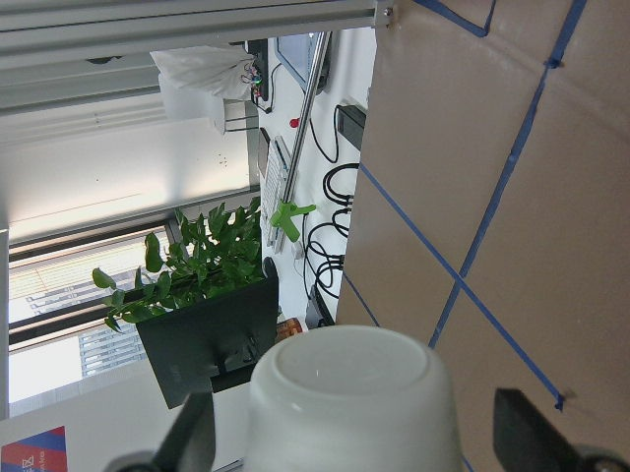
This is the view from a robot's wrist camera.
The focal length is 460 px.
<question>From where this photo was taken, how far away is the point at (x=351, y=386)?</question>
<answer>I'd estimate 12.3 cm.</answer>
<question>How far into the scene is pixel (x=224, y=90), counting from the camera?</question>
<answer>Looks like 154.4 cm.</answer>
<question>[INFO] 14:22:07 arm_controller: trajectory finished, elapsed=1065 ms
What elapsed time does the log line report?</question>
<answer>1065 ms</answer>
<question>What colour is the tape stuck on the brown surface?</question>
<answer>The tape is blue.</answer>
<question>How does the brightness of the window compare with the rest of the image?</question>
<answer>The window is very bright and partly washed out compared with the rest of the image.</answer>
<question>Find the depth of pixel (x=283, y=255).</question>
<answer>Depth: 145.3 cm.</answer>
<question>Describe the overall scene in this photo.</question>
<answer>The view is tilted sideways and shows a brown surface marked with strips of tape, next to a white area with cables and other clutter. A pale rounded object sits close to the camera at the bottom, between dark gripper fingers. A leafy plant, a dark monitor and a window with blinds are in the background.</answer>
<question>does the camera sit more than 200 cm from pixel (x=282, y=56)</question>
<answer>no</answer>
